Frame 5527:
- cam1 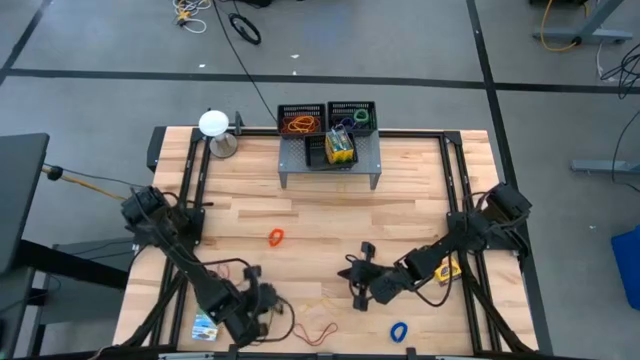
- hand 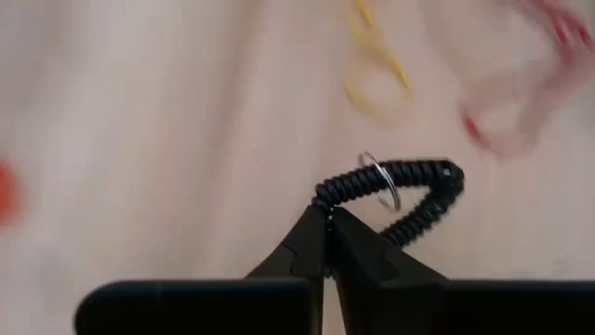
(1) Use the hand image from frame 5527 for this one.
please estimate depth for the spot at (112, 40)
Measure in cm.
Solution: About 17.3cm from the camera.
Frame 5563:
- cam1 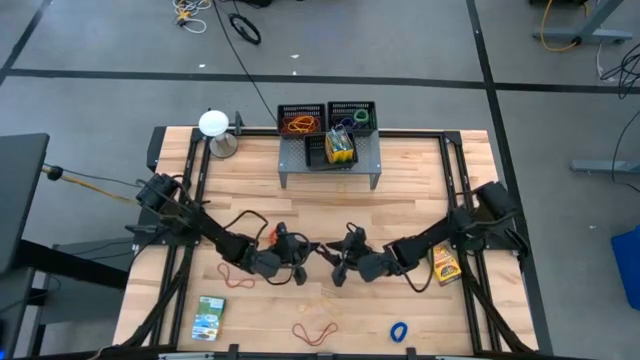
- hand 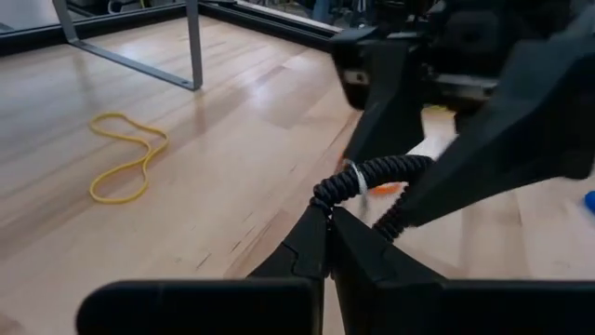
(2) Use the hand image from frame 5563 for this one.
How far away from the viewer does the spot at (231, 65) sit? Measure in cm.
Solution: The depth is 42.8cm.
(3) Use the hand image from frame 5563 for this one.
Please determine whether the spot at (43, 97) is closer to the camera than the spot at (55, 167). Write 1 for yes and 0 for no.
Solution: 0
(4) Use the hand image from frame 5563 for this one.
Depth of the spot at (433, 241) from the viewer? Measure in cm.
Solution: Depth: 22.9cm.
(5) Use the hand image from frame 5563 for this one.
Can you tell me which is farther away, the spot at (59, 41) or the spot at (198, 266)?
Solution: The spot at (59, 41) is further.
